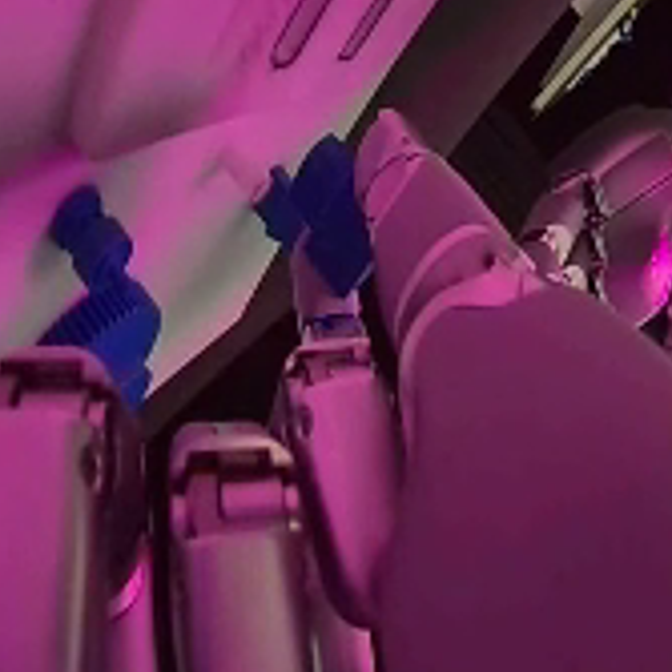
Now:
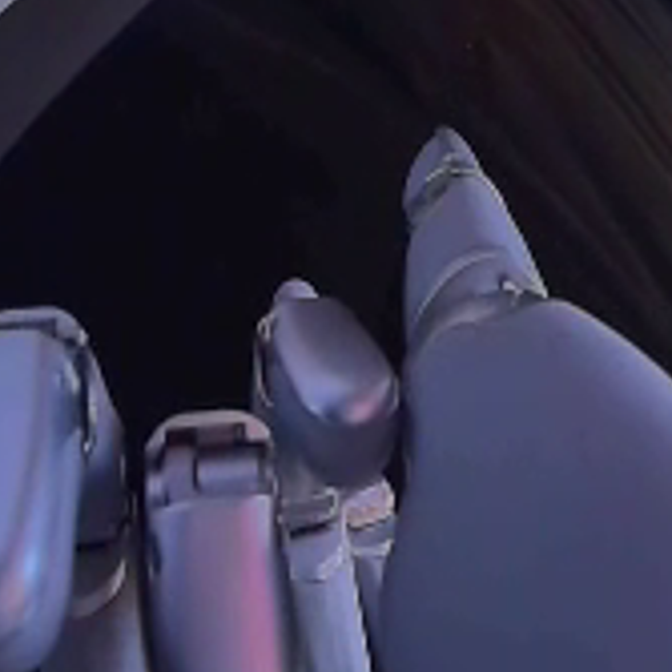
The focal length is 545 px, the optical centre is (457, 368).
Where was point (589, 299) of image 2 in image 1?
out of view
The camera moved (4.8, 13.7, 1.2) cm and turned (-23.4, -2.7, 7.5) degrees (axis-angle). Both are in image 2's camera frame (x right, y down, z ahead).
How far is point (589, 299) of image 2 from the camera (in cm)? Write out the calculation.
Match in image 1: out of view, so can't triangulate
Depth ≈ 111.6 cm
